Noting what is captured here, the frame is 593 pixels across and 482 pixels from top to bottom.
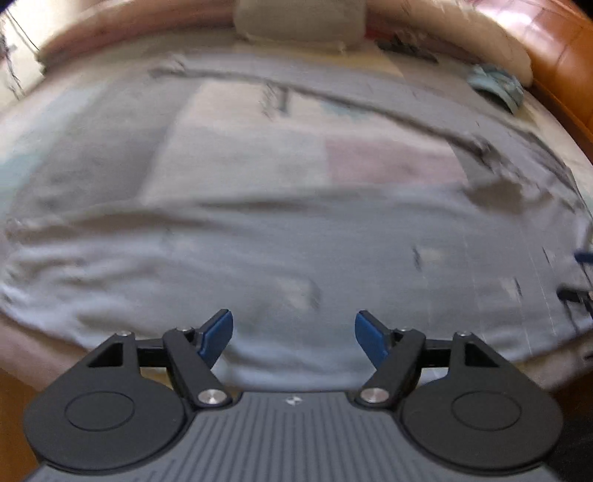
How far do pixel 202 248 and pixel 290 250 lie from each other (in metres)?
0.070

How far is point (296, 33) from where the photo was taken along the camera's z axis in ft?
1.476

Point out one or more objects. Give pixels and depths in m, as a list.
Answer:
- trousers (259, 259): 0.210 m

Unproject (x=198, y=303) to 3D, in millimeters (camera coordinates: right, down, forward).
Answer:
(-69, 38, 190)

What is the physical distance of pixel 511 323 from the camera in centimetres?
18.4

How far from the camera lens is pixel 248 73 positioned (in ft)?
1.295

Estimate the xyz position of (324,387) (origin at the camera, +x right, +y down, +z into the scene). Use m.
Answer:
(0.020, 0.090, 0.165)

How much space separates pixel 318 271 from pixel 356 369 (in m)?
0.078

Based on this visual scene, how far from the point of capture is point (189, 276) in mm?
200

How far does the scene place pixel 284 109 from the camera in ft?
1.092

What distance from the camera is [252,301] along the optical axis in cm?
19.3

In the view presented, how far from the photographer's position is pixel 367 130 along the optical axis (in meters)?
0.320

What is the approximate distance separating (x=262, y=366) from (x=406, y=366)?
120 mm

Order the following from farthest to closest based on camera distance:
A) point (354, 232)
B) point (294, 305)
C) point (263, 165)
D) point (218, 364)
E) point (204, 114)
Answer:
point (204, 114) → point (263, 165) → point (354, 232) → point (294, 305) → point (218, 364)

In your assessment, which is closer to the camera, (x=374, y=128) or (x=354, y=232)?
(x=354, y=232)

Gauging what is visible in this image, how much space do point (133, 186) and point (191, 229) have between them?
0.315 feet

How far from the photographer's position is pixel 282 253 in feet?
0.700

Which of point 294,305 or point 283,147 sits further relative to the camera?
point 283,147
